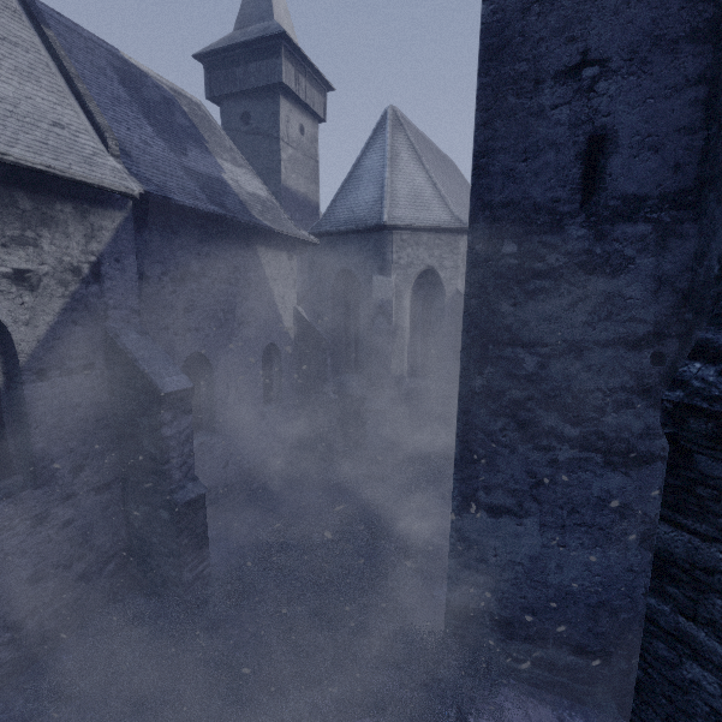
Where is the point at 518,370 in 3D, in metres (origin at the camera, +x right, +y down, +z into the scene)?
(2.08, 0.13, 5.12)

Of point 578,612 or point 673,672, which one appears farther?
point 578,612

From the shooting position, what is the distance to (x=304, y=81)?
16.3 metres

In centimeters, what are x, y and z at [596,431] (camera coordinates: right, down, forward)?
(295, 89, 486)

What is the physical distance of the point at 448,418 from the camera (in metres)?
13.0

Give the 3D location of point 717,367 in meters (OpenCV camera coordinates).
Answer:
(1.77, 0.03, 1.93)

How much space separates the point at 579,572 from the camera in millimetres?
5132

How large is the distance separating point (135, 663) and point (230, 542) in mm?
3213

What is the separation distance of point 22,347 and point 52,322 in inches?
20.7

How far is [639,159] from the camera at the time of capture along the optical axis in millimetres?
4376

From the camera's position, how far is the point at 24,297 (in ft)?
17.3

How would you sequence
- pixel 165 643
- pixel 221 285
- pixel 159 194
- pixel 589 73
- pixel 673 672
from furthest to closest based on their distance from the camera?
pixel 221 285, pixel 159 194, pixel 165 643, pixel 589 73, pixel 673 672

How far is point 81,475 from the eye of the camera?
6.15 meters

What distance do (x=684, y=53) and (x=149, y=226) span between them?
8.21 metres

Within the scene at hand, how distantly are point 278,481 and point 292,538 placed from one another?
3327 mm

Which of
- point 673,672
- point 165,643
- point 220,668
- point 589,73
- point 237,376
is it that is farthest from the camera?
point 237,376

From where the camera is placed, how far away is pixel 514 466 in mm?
5285

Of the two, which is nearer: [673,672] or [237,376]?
[673,672]

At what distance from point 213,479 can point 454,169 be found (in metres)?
16.6

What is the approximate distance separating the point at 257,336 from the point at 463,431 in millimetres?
6968

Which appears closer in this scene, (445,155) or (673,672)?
(673,672)

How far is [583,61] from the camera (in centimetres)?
446

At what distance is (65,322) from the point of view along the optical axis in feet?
19.0
